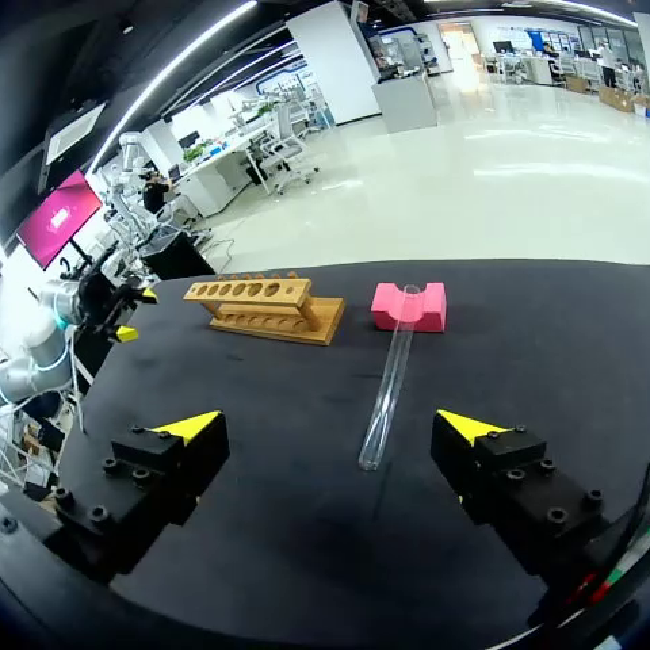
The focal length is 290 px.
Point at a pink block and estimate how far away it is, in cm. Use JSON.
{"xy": [425, 312], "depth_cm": 29.0}
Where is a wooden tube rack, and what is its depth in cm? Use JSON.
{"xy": [248, 298], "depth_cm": 34.2}
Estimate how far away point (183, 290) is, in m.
0.626
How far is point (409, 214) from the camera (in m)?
1.917
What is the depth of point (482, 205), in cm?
171.3
